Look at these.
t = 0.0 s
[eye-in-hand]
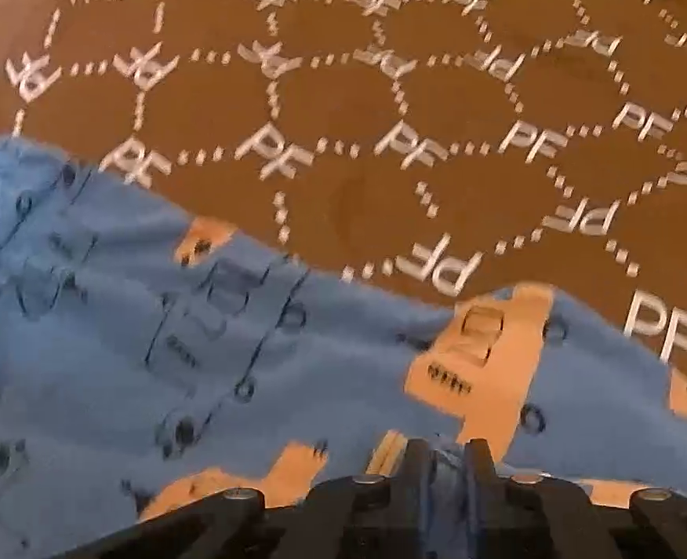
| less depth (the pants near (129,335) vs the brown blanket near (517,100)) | The pants |
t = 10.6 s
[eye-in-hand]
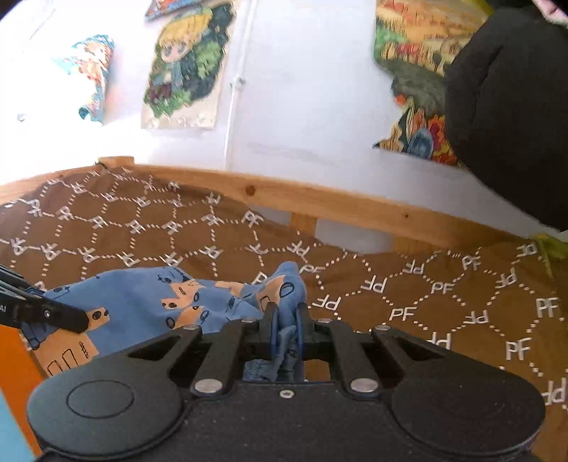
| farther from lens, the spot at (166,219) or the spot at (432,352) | The spot at (166,219) |
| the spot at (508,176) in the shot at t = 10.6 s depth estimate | 0.20 metres |
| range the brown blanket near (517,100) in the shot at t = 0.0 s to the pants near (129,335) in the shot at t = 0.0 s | 0.25 metres |
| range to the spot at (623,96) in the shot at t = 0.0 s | 0.32 metres |
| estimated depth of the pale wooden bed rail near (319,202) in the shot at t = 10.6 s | 0.46 metres |
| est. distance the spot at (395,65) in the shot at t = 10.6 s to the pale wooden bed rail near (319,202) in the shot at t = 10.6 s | 0.32 metres |
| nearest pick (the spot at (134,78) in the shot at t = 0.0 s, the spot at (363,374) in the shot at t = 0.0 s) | The spot at (363,374) in the shot at t = 0.0 s |
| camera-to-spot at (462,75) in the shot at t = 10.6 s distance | 0.21 metres |
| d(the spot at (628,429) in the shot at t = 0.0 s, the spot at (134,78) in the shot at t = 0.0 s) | 0.29 metres |
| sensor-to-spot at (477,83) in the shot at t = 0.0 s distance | 0.34 metres |
